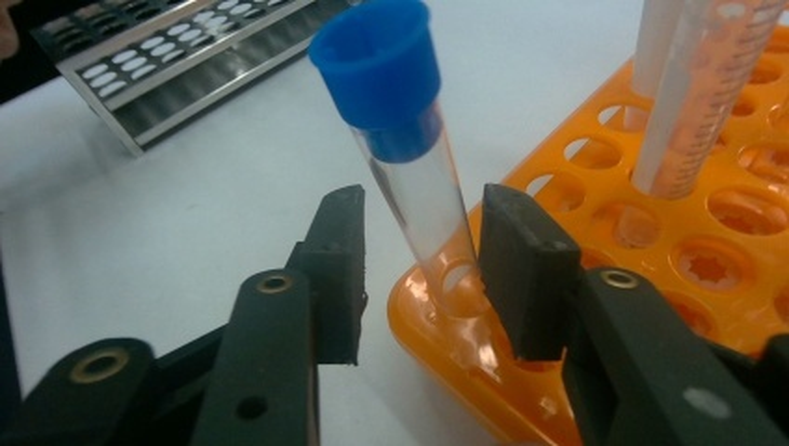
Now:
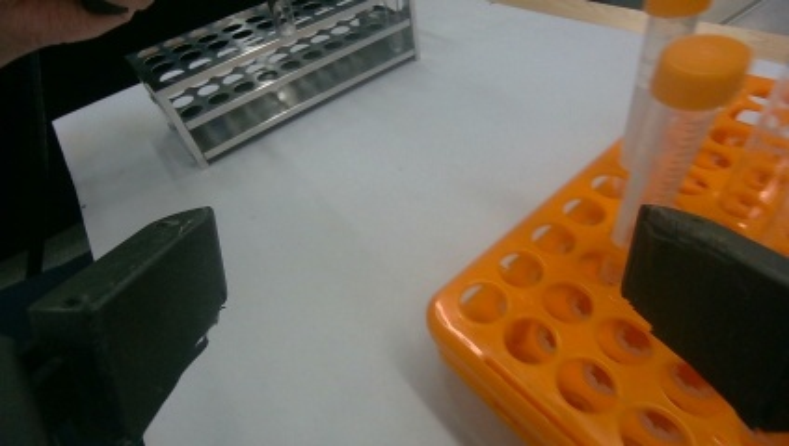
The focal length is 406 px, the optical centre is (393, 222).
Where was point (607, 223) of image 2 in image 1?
[625, 165]
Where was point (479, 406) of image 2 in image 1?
[473, 423]
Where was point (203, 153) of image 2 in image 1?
[134, 138]
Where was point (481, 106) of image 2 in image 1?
[455, 56]
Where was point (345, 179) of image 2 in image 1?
[300, 152]
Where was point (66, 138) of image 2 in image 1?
out of view
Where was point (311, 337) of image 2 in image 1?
hidden
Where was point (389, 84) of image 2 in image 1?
hidden
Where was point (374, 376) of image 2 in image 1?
[337, 392]
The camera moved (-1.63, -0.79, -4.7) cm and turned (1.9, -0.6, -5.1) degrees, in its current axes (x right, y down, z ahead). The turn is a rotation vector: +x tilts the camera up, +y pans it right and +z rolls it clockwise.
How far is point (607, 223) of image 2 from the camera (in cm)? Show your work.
Same point in image 1: (625, 165)
Lens distortion: small
Corrected for the turn = (625, 165) rotated by (-1.9, 0.6, 5.1) degrees = (633, 199)
Parallax in x = 633 - 607 = 26 px
Pixels from centre = 633 - 393 = 240 px
Depth = (focal length · move right - pixels from centre · move ahead) / parallax = (406 · (-1.63) - 240 · (-4.7)) / 26 = (-661.78 - (-1128)) / 26 = 466.22 / 26 = 17.9 cm
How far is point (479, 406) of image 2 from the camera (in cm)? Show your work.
Same point in image 1: (473, 423)
Lens distortion: small
Corrected for the turn = (473, 423) rotated by (-1.9, 0.6, 5.1) degrees = (460, 447)
Parallax in y = 447 - 406 = 41 px
Pixels from centre = 447 - 222 = 225 px
Depth = (focal length · move down - pixels from centre · move ahead) / parallax = (406 · (-0.79) - 225 · (-4.7)) / 41 = (-320.74 - (-1057.5)) / 41 = 736.76 / 41 = 18.0 cm
